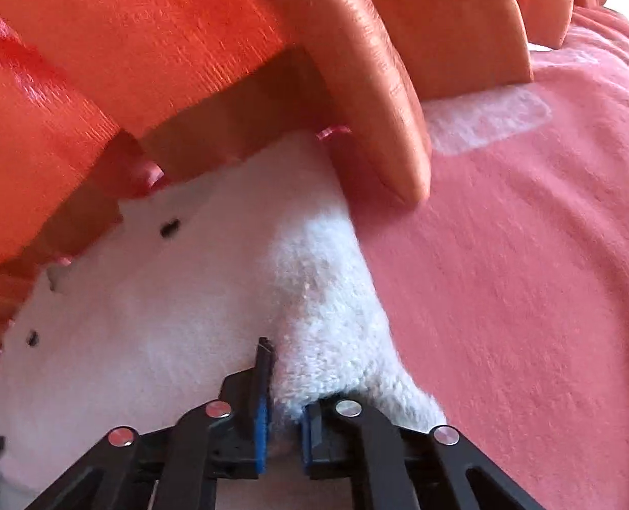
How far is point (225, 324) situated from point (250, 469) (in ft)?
0.279

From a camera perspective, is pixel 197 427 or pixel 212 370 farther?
pixel 212 370

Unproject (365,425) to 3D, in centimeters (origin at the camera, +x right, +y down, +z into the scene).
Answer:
(1.4, 4.5, 7.4)

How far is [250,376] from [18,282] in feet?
1.401

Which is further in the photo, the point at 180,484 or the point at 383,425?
the point at 383,425

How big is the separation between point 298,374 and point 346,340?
2.1 centimetres

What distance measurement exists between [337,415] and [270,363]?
33mm

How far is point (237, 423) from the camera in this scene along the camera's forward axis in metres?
0.078

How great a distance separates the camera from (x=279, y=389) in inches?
3.57

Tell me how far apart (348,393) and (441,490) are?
0.045m

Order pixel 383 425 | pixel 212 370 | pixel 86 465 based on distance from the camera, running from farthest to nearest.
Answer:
1. pixel 212 370
2. pixel 383 425
3. pixel 86 465

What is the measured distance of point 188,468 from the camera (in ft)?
0.179

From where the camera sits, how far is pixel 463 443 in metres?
0.066

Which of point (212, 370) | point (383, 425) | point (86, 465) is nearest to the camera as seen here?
point (86, 465)

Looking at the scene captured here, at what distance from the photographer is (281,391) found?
0.295ft

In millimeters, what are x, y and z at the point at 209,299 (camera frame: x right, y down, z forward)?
(-54, 23, 157)

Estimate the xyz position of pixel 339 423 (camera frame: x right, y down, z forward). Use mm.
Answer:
(8, 46, 78)

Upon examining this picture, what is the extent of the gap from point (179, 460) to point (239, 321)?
87 millimetres

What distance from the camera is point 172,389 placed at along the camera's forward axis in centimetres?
13.4

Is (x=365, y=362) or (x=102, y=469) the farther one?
(x=365, y=362)

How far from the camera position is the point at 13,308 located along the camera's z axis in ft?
0.934

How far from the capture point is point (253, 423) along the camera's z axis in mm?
77

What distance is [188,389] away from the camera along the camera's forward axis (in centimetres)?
13.1
